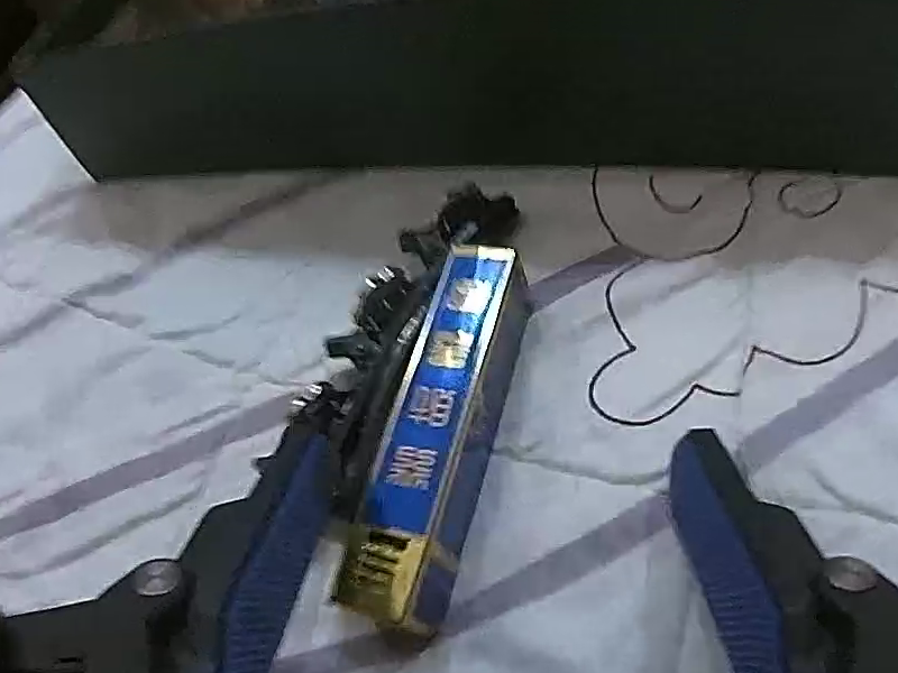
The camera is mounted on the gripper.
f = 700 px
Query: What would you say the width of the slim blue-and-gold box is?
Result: 0.021 m
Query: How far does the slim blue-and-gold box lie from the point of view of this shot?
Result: 0.121 m
